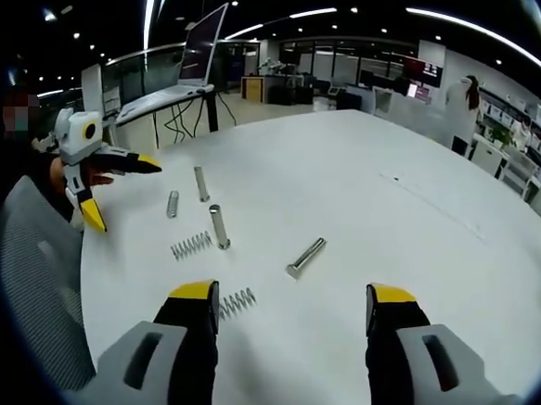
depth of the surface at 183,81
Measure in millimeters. Roughly 551 millimeters from the viewpoint.
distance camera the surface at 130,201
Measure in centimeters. 30.4 centimeters.
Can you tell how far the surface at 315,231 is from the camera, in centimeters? It's about 25.0 centimeters away.
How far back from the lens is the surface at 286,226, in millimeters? I'd say 258 millimeters.
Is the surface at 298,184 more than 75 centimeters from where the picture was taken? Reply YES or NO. NO.
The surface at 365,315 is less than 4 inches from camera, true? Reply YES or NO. NO.
